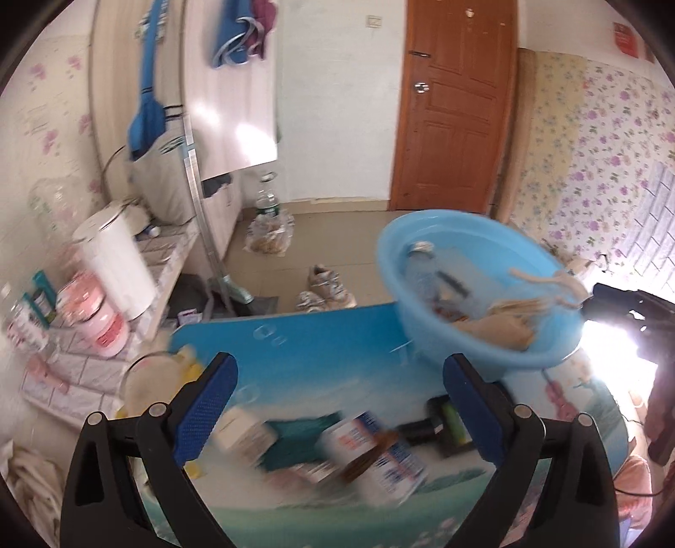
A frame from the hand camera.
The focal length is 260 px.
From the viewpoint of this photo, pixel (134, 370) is 0.17 m away.
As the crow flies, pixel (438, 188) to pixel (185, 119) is 1.67 m.
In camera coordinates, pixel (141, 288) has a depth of 0.43 m.
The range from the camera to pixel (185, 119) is 0.44 m.
